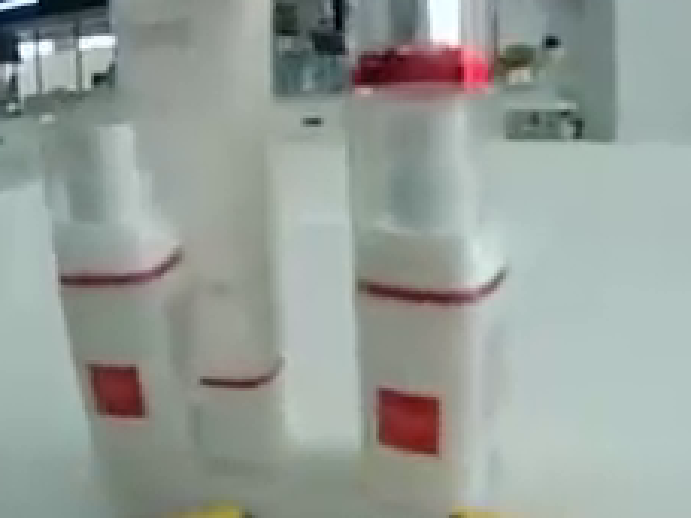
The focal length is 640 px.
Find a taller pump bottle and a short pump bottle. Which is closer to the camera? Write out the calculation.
Taller pump bottle: at (419, 252), depth ~ 12.2 cm
Short pump bottle: at (116, 328), depth ~ 14.5 cm
Comparison: 12.2 < 14.5
Answer: taller pump bottle
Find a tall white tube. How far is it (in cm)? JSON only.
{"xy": [198, 101], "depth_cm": 17.3}
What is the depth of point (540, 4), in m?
4.832
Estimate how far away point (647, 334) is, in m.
0.305
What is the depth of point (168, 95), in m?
0.171
